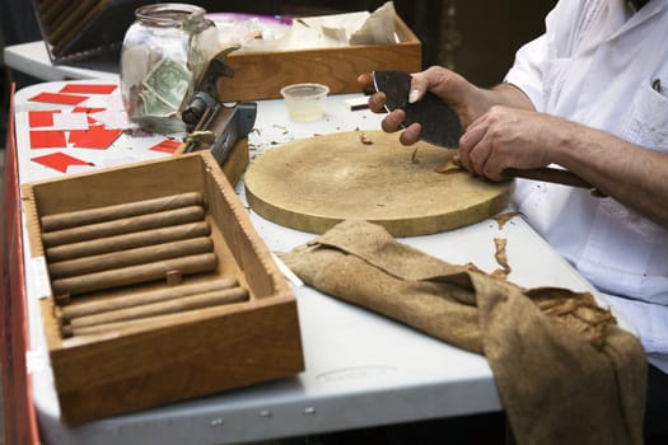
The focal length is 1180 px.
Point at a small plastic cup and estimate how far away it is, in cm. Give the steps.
Location: (306, 101)
Edges: (285, 101), (325, 101)
Span in pixels = 325 - 285 = 40 px
Actual span ≈ 5.7 cm
Distance = focal length * actual span / span in pixels = 1180 * 5.7 / 40 = 168.2 cm
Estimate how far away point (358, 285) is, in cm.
122.5
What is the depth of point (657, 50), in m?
1.406
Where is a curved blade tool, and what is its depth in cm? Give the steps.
Location: (420, 109)
Edges: (374, 71), (458, 141)
Span in pixels = sqrt((458 - 374)^2 + (141 - 71)^2) = 109 px
Actual span ≈ 14.1 cm
Distance = focal length * actual span / span in pixels = 1180 * 14.1 / 109 = 152.6 cm
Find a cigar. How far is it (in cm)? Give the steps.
Location: (146, 322)
Edges: (62, 335), (228, 310)
Span in pixels = sqrt((228 - 62)^2 + (335 - 310)^2) = 168 px
Actual span ≈ 15.6 cm
Distance = focal length * actual span / span in pixels = 1180 * 15.6 / 168 = 109.6 cm
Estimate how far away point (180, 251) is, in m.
1.297
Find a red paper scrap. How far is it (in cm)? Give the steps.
Location: (59, 98)
Edges: (28, 99), (85, 99)
Span in pixels = 85 - 28 = 57 px
Actual span ≈ 8.7 cm
Distance = focal length * actual span / span in pixels = 1180 * 8.7 / 57 = 180.1 cm
